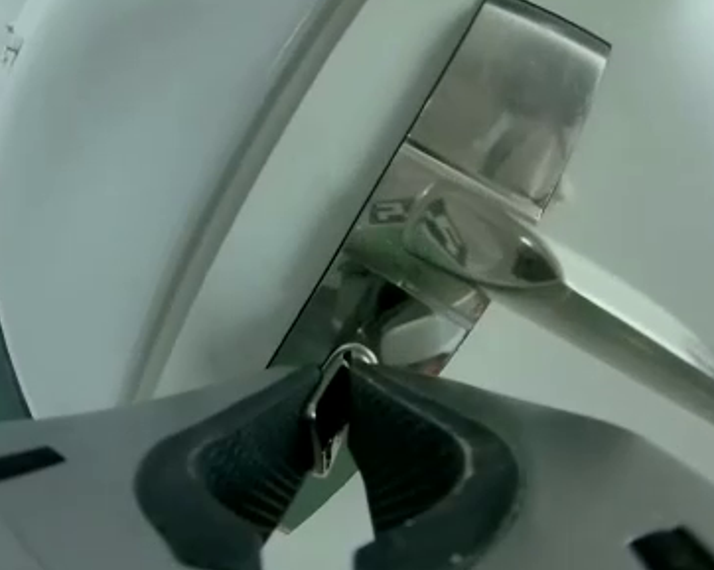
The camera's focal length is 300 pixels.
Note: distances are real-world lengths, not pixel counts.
Could you work out the distance between the point at [381, 397] and the point at [312, 127]?
Answer:
Roughly 124 millimetres
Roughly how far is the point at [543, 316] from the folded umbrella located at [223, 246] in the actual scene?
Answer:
I can't see the folded umbrella here.
What's the as-the-crow-flies distance from the point at [503, 314] to the key located at [326, 405]?
Answer:
Roughly 83 millimetres
